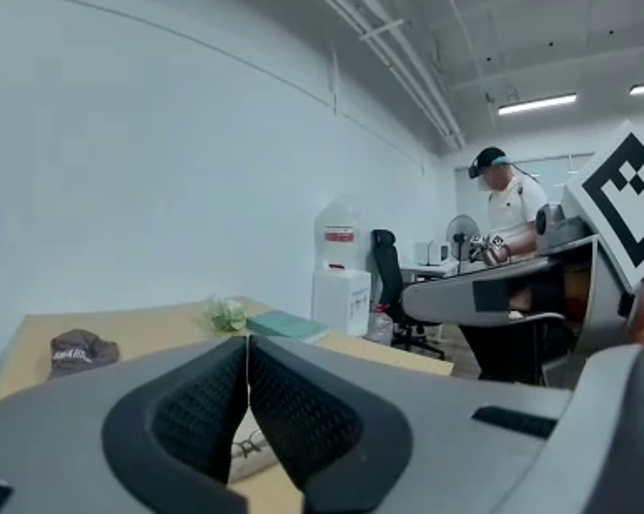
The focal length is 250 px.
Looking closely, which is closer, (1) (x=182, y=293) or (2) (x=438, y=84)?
(1) (x=182, y=293)

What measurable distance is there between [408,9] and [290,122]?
2776mm

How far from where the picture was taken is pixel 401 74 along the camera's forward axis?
2.466 metres

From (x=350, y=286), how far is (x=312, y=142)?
1131 mm

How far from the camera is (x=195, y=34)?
1000 mm

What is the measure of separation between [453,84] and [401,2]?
196.4cm

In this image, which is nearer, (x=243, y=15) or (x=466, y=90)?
(x=243, y=15)

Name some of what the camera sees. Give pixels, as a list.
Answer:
- glasses (252, 444)

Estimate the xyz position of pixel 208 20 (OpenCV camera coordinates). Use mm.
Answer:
(-620, -1476, 1048)

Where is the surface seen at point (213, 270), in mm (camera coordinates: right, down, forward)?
(-579, 86, 1295)

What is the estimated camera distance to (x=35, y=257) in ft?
1.960

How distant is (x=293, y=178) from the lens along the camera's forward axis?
173.6cm

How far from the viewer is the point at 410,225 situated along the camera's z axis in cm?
360.8

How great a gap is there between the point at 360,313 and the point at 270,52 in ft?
6.809

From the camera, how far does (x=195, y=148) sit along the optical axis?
112.3cm

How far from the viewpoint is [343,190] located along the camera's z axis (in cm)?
224.4

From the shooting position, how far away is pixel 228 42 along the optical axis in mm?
1187

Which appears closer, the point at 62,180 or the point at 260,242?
the point at 62,180
